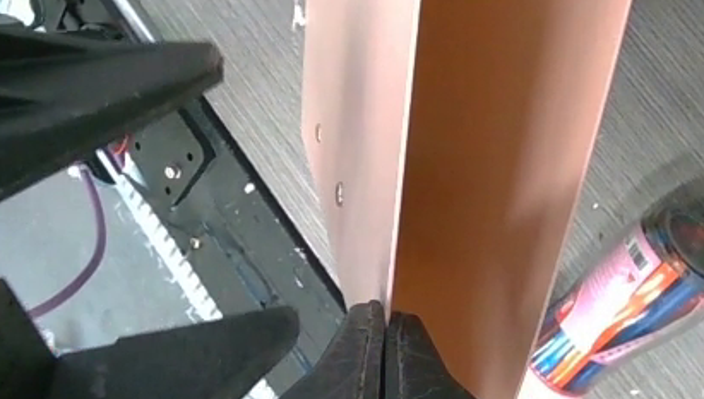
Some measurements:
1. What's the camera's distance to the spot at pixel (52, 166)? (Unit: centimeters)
15.2 centimeters
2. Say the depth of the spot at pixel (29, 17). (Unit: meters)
0.592 meters
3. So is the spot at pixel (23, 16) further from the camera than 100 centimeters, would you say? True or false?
false
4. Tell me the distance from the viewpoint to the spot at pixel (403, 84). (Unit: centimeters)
12.4 centimeters
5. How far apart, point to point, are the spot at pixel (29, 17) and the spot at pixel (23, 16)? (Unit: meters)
0.012 meters
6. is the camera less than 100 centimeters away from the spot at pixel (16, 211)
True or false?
true
